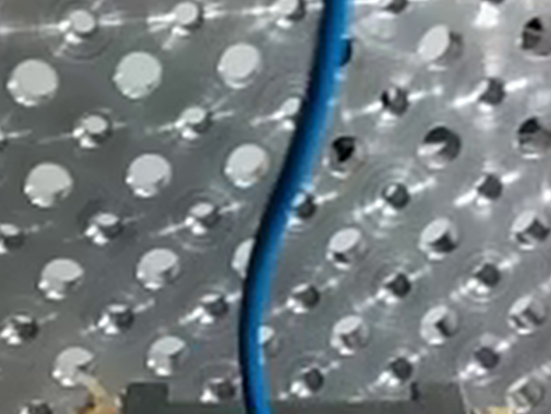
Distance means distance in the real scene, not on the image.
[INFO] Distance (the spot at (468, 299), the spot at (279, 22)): 7.3 cm
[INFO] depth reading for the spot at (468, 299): 23.0 cm
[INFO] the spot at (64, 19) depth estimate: 20.2 cm
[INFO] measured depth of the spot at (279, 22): 20.8 cm
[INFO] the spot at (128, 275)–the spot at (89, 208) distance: 1.6 cm
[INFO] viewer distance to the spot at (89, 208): 21.3 cm
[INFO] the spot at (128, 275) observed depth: 21.8 cm
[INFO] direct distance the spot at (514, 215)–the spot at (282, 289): 5.2 cm
